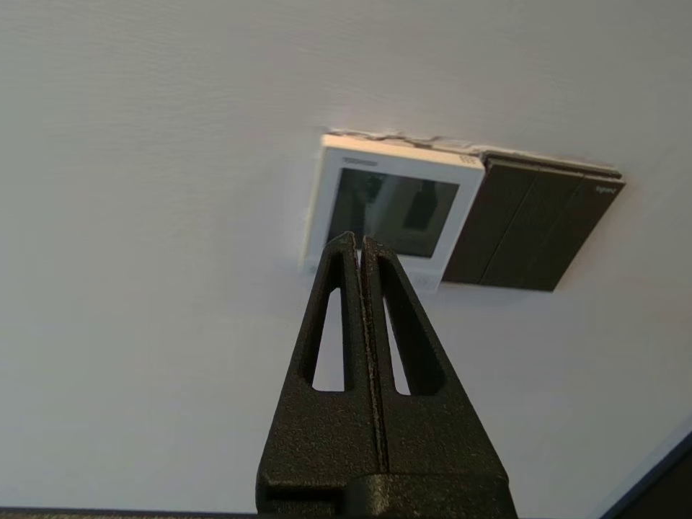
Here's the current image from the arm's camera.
Q: Need depth of the spot at (x=391, y=66) from the camera. Report lengths in millimeters.
A: Somewhere near 209 mm.
Q: What's the z-distance of the spot at (x=137, y=316) from the camera, in millimeters?
A: Estimated at 278 mm.
Q: How far from the camera would you say the buttons @ (x=424, y=280) is, in millimeters?
A: Estimated at 257 mm.
Q: Please verify whether the lens is less than 500 mm from the panel @ (x=398, y=213).
A: Yes
Q: Using depth, how far is the panel @ (x=398, y=213) from the buttons @ (x=424, y=280), in millimeters?
A: I'd say 46 mm.
